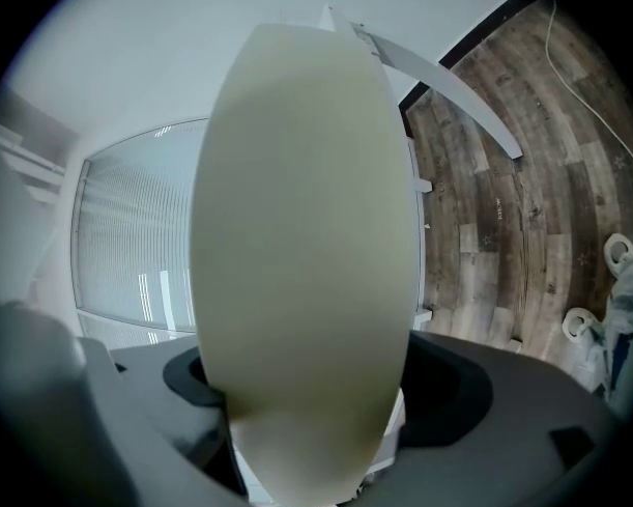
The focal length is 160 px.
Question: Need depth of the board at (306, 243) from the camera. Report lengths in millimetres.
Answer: Maybe 63 millimetres.

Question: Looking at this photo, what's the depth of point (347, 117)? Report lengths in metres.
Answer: Point (347, 117) sits about 0.064 metres away.

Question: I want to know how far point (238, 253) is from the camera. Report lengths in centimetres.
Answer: Roughly 5.8 centimetres.

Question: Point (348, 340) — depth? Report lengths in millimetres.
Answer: Point (348, 340) sits about 68 millimetres away.

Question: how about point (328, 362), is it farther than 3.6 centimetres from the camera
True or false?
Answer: true

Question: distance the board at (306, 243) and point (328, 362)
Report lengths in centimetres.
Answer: My estimate is 5.7 centimetres.

